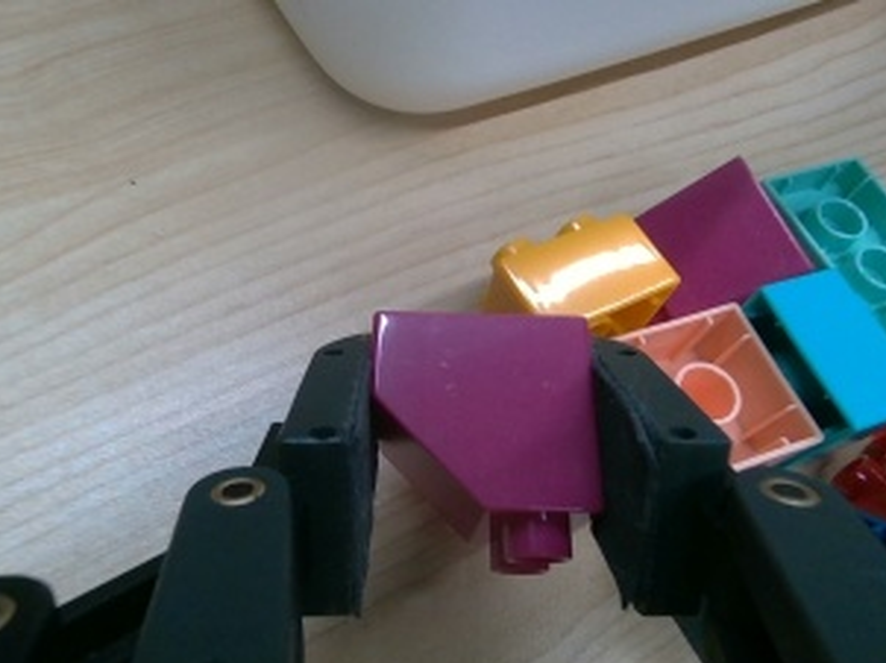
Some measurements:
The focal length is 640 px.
Input: Imagine someone sliding the purple sloped brick at pixel <488, 403> over to the salmon brick at pixel <720, 388>. Right or left, in the image?
Output: right
Input: Direction in the image for moving the orange brick at pixel <582, 271> to the purple sloped brick at pixel <488, 403>? Answer up or down.
Output: down
Input: Direction check: does moving the cyan brick at pixel <837, 344> to the orange brick at pixel <582, 271> mean going left or right in the image?
Output: left
Input: If the gripper fingers can only open to 2 centimeters, is the purple sloped brick at pixel <488, 403> narrow enough to fit between them?
Output: no
